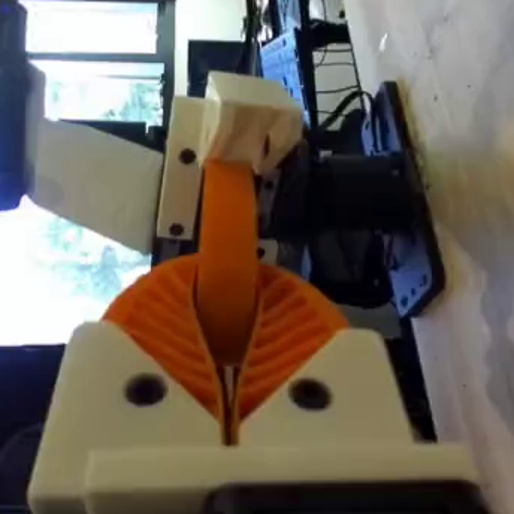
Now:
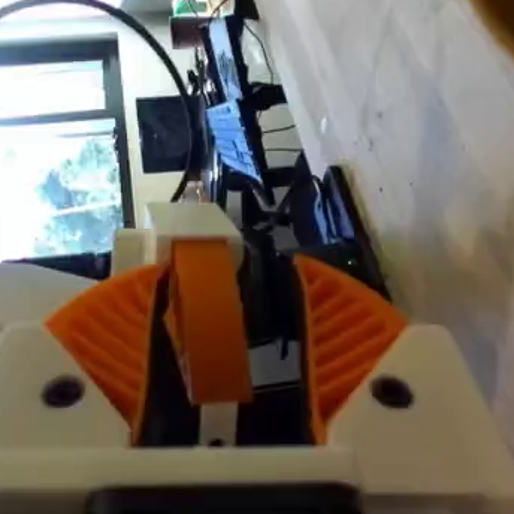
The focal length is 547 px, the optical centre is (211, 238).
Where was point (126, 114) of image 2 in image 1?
[176, 57]
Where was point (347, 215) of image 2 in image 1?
[395, 129]
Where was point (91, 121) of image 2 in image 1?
[141, 64]
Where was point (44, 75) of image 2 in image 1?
[98, 13]
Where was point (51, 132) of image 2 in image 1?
[100, 71]
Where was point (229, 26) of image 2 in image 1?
out of view
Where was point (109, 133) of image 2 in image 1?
[157, 78]
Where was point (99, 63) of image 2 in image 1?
[154, 6]
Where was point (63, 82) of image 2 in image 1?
[117, 22]
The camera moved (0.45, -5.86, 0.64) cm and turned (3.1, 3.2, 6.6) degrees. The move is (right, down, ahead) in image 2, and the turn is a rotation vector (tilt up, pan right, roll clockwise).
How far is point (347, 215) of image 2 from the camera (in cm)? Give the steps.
Same point in image 1: (395, 129)
Lens distortion: small
With the camera's turn undone = (395, 129) rotated by (-3.1, -3.2, -6.6) degrees = (348, 143)
Disparity in y = 143 - 215 = -72 px
Pixels from centre = 143 - 238 = -95 px
Depth = (focal length * move down - pixels from centre * move ahead) / disparity = (547 * (-5.86) - (-95) * 0.64) / (-72) = (-3205.42 - (-60.8)) / (-72) = -3144.62 / (-72) = 43.7 cm
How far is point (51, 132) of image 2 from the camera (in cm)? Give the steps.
Same point in image 1: (100, 71)
Lens distortion: small
With the camera's turn undone = (100, 71) rotated by (-3.1, -3.2, -6.6) degrees = (53, 116)
Disparity in y = 116 - 132 = -16 px
Pixels from centre = 116 - 238 = -122 px
Depth = (focal length * move down - pixels from centre * move ahead) / disparity = (547 * (-5.86) - (-122) * 0.64) / (-16) = (-3205.42 - (-78.08)) / (-16) = -3127.34 / (-16) = 195.5 cm
